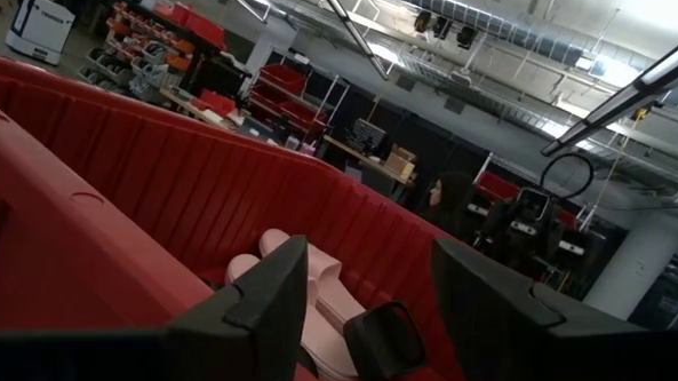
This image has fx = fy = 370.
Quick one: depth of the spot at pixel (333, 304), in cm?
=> From where the picture was taken, the spot at pixel (333, 304) is about 57.5 centimetres away.
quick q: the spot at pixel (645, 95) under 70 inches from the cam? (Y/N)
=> N
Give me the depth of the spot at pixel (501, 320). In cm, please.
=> The spot at pixel (501, 320) has a depth from the camera of 6.9 centimetres.
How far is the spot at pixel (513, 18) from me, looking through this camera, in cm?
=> The spot at pixel (513, 18) has a depth from the camera of 389.6 centimetres.
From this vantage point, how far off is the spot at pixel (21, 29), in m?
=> The depth of the spot at pixel (21, 29) is 4.191 metres.
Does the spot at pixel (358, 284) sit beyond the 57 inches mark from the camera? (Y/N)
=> N
